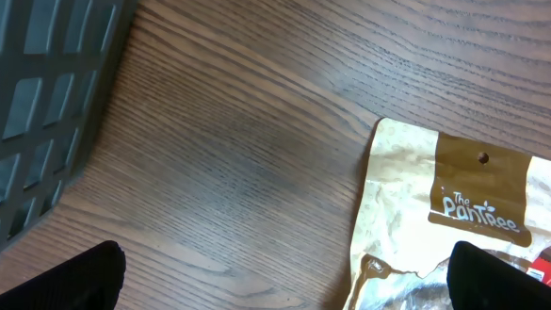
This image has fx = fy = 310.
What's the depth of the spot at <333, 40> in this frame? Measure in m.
0.201
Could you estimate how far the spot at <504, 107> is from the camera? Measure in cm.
20.4
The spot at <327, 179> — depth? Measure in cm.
22.8
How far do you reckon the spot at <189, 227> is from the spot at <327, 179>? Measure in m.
0.116
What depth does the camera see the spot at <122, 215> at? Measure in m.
0.249
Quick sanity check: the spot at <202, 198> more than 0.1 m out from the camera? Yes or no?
Yes.
